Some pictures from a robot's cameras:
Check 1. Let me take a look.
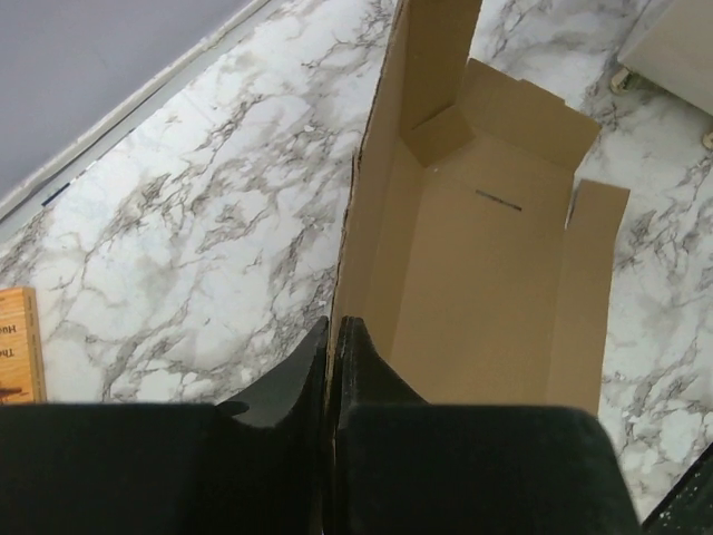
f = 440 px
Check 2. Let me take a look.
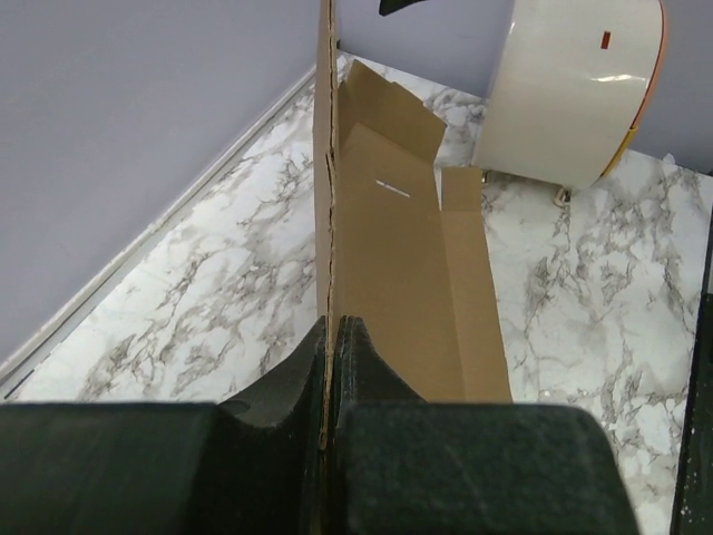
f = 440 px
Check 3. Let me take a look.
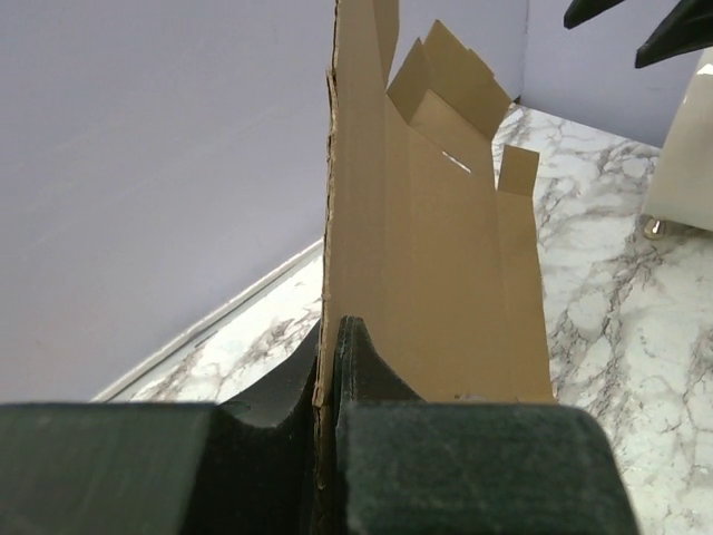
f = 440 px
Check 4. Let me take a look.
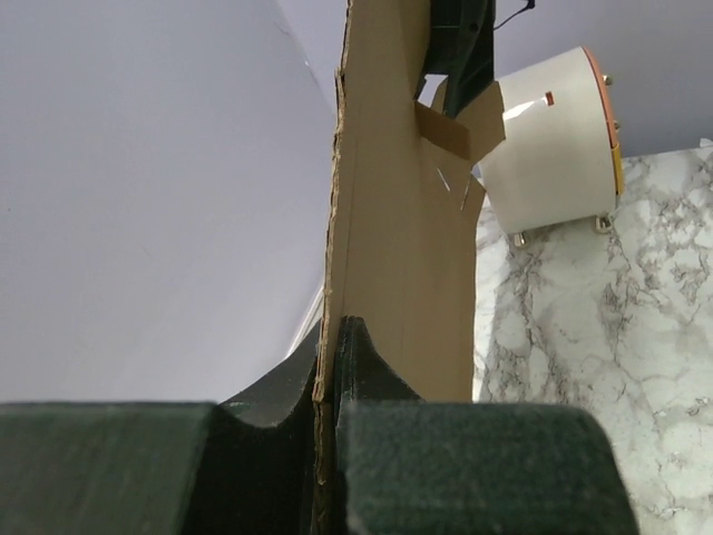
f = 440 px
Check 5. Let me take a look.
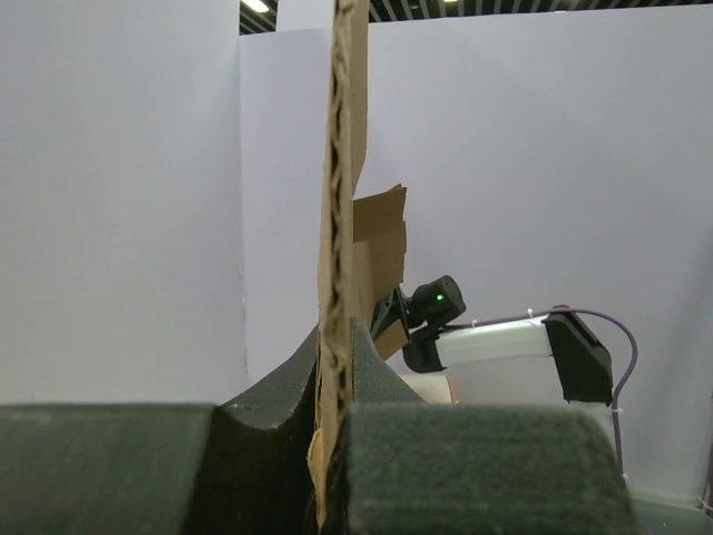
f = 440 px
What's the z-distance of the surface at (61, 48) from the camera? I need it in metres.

0.578 m or so.

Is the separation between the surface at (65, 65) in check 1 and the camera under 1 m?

Yep

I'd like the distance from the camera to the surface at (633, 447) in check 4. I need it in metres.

0.479 m, roughly.

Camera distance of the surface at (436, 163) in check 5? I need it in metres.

It's about 0.889 m away.

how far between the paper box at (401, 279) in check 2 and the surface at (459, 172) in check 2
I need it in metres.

The distance is about 0.202 m.

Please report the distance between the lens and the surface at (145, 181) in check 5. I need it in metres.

Around 0.741 m.

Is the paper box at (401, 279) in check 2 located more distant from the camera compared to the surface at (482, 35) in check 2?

Nope

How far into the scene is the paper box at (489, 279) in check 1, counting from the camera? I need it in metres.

Close to 0.456 m.

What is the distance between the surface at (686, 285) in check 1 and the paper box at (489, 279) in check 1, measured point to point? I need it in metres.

0.235 m

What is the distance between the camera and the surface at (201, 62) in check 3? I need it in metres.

Somewhere near 0.499 m.

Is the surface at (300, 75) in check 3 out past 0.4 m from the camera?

Yep

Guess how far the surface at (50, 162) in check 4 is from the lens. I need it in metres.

About 0.506 m from the camera.

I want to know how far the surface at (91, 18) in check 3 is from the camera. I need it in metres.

Maybe 0.414 m.

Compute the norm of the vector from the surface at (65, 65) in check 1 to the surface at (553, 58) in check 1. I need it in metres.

Straight line: 0.545 m.

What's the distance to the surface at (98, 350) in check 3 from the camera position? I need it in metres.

It's roughly 0.590 m from the lens.

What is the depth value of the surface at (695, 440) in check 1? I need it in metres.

About 0.462 m from the camera.

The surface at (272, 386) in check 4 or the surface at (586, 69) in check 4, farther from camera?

Looks like the surface at (586, 69) in check 4.

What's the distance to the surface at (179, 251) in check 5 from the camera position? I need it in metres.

Maybe 0.843 m.

